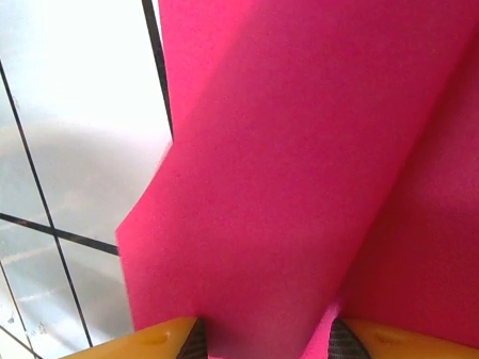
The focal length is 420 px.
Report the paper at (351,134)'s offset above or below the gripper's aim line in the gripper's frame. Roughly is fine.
Move 2in up.
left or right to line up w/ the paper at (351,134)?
Right, no doubt.
